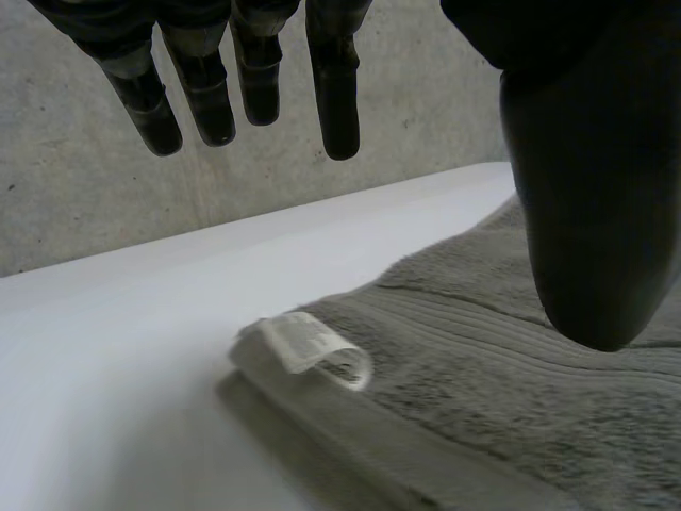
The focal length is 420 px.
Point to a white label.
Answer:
(310, 351)

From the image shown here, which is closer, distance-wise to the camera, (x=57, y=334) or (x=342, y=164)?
(x=57, y=334)

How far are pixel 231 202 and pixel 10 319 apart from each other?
12.83 inches

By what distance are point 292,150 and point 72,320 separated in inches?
16.53

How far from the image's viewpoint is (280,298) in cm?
35.5

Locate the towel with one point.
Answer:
(511, 415)

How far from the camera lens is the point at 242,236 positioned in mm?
551

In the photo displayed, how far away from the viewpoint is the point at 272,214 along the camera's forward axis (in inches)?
25.78

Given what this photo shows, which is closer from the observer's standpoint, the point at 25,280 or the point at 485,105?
the point at 25,280

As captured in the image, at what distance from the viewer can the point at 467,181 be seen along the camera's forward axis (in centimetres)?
75.2

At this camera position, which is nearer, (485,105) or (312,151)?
(312,151)

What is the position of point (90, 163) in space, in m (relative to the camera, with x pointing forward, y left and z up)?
(0.519, 0.314, 0.120)

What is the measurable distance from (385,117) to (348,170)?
0.415 feet

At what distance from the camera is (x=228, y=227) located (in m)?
0.604

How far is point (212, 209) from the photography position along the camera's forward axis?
0.619 meters

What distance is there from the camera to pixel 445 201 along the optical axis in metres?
0.616

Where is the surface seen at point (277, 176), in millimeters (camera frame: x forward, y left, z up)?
(668, 103, 133)

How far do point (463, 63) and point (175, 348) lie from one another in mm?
812

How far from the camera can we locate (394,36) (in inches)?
29.12
